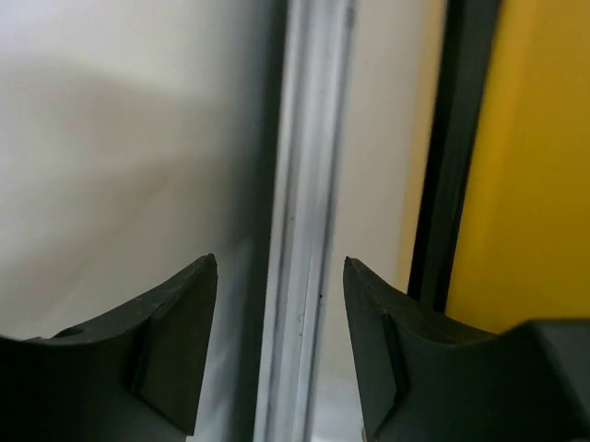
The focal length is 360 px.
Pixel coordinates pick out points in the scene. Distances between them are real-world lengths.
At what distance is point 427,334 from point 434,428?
1.6cm

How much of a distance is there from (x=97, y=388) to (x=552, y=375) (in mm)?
64

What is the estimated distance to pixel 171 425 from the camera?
0.093 metres

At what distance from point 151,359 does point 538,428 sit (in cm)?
7.3

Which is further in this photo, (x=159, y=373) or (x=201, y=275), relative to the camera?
(x=201, y=275)

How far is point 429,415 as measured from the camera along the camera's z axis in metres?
0.064

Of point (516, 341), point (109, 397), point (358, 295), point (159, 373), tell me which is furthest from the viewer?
point (358, 295)

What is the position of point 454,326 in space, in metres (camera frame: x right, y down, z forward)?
(0.034, 0.023, 0.078)

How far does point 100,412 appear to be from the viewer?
0.207 feet

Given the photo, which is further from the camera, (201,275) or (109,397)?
(201,275)

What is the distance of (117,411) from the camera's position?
67mm

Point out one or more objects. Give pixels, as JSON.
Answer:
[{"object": "yellow shell", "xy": [535, 166]}, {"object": "metal rail", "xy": [309, 230]}]

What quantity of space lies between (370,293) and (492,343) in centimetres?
6.0

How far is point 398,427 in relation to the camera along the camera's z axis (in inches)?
3.09

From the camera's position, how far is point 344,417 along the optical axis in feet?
0.904

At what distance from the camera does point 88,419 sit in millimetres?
61

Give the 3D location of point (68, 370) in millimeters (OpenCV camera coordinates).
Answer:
(-33, 21, 51)

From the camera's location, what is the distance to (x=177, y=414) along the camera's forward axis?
0.321 feet
